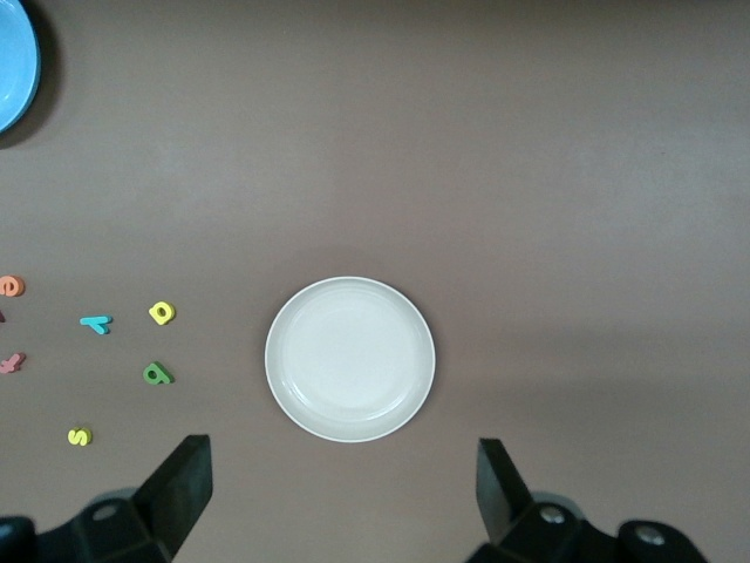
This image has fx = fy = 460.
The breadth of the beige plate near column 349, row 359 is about 19.9 cm.
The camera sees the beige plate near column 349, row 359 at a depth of 54.7 cm.
